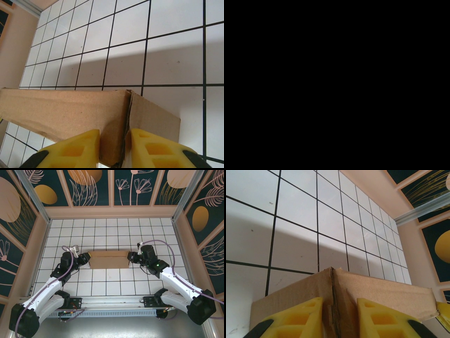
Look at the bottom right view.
The straight-line distance between the gripper tips and the box seen at (366,292) is 1.2 inches.
